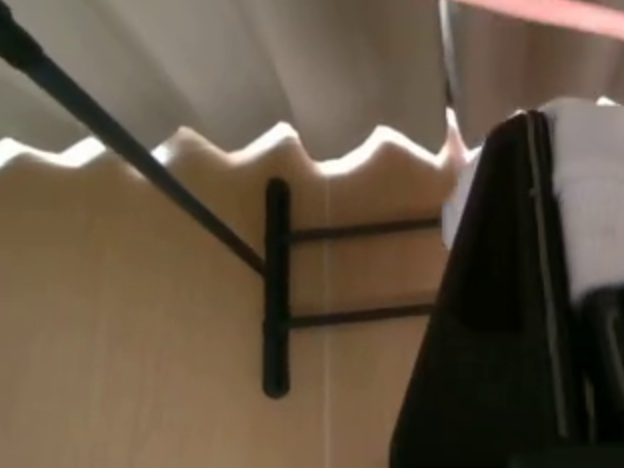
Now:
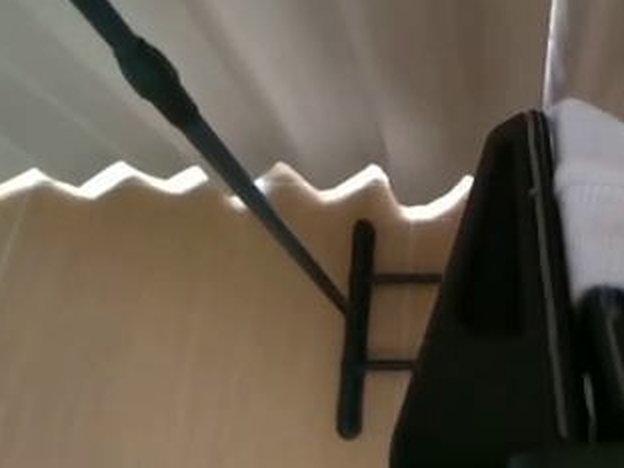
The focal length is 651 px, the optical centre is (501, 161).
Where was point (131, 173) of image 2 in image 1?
[19, 149]
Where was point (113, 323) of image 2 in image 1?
[13, 308]
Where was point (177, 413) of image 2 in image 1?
[92, 392]
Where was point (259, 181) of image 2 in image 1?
[159, 147]
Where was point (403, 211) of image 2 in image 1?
[316, 166]
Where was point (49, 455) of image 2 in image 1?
out of view
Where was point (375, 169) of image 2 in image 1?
[284, 126]
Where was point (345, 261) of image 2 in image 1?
[259, 222]
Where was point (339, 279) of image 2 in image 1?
[253, 241]
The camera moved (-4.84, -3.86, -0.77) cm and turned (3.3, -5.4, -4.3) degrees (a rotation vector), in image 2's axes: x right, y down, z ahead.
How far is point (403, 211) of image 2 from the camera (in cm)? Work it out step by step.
In image 1: (316, 166)
Lens distortion: small
Corrected for the turn = (316, 166) rotated by (-3.3, 5.4, 4.3) degrees = (379, 192)
Shift in x = 379 - 403 = -24 px
Pixels from centre = 379 - 501 = -122 px
Depth = (focal length × move right - pixels from centre × move ahead) / shift = (651 × (-4.84) - (-122) × (-0.77)) / (-24) = (-3150.84 - 93.94) / (-24) = -3244.78 / (-24) = 135.2 cm
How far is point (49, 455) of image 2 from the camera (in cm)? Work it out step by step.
In image 1: out of view, so can't triangulate
Depth ≈ 115.4 cm
